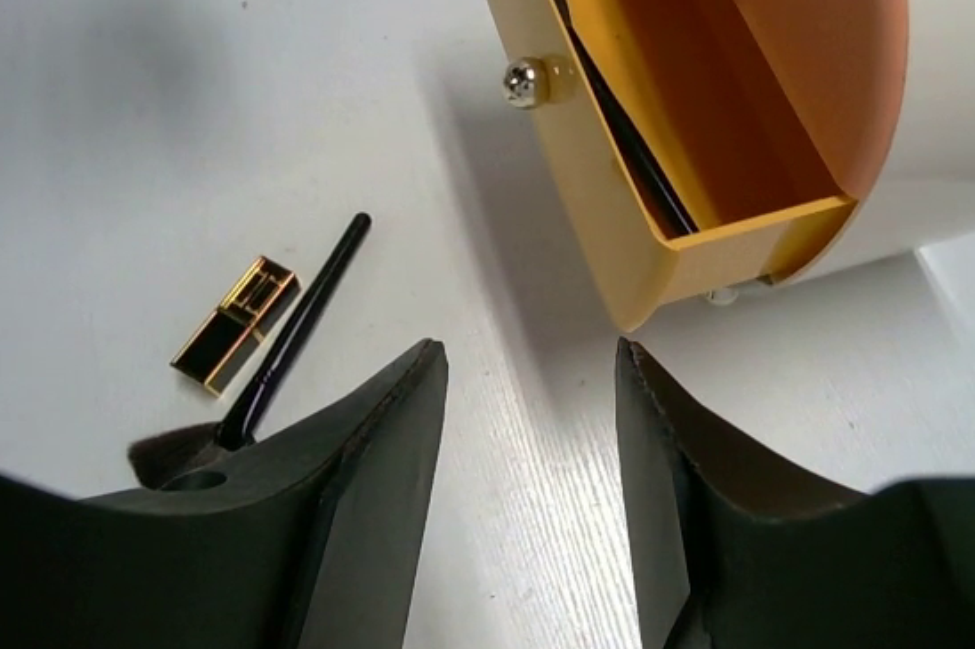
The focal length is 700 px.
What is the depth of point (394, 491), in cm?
10.3
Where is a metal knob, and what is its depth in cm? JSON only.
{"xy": [525, 79], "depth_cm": 30.3}
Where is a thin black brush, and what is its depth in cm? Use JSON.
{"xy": [169, 456], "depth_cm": 35.1}
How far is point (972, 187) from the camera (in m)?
0.285
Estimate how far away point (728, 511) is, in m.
0.065
